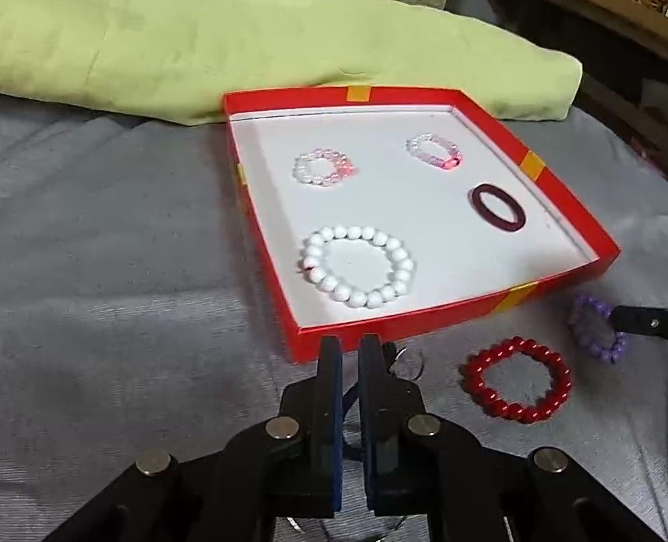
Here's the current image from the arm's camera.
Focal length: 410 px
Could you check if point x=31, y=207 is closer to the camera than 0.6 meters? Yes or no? Yes
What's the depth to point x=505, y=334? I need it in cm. Seen from the camera, point x=505, y=334 lies at a depth of 23.7 centimeters.
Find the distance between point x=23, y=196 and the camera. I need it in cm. Measured from the camera, point x=23, y=196 is 25.4 centimeters away.
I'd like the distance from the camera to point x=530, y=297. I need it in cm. The camera is separated from point x=530, y=297 by 24.9 centimeters.
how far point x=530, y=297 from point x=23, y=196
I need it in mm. The vector from point x=530, y=297 to point x=23, y=196 has a length of 384 millimeters.
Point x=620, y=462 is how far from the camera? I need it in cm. Measured from the camera, point x=620, y=462 is 18.0 centimeters away.
